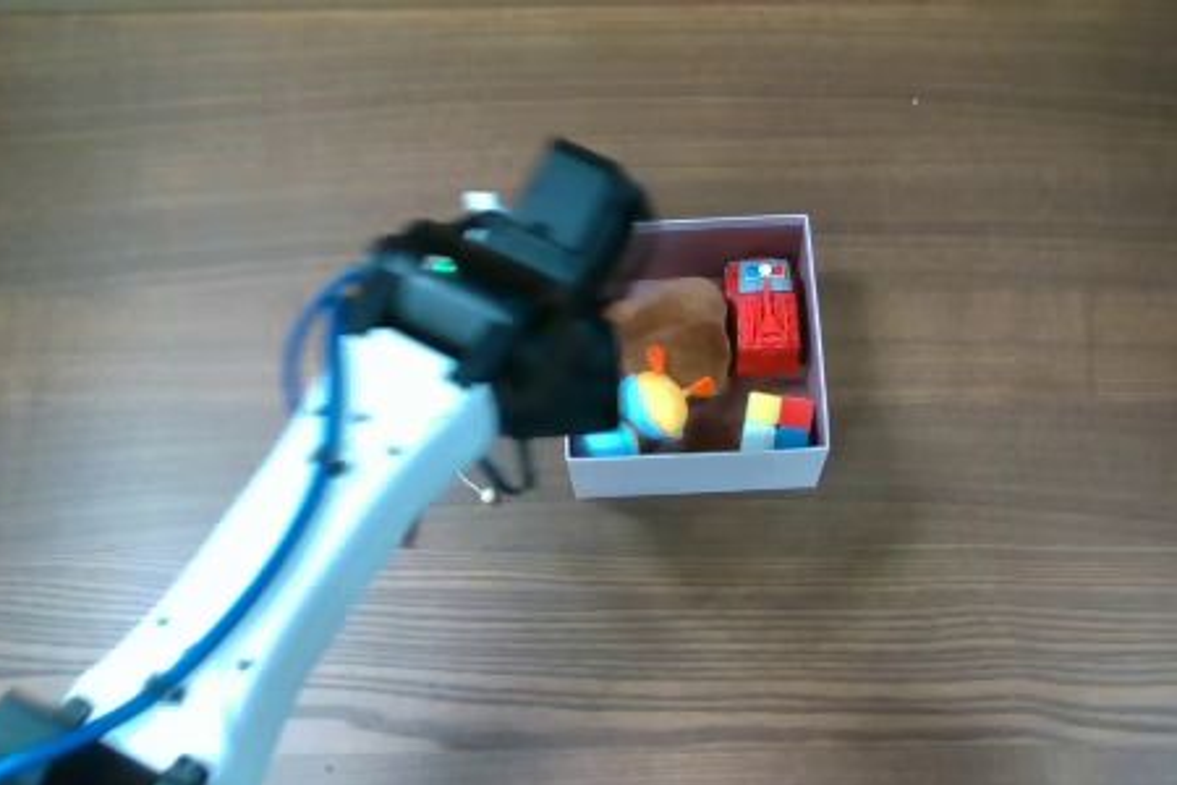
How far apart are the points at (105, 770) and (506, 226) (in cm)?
28.1
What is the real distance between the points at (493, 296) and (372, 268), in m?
0.051
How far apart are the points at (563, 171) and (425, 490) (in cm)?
16.6
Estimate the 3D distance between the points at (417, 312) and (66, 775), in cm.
21.7
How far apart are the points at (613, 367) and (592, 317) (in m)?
0.034
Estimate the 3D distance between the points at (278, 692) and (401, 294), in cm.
16.1
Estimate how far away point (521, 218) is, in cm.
54.5
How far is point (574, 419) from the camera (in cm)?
66.3
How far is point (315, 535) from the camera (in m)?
0.437
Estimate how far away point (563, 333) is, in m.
0.512
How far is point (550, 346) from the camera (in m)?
0.502
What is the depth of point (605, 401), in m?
0.665
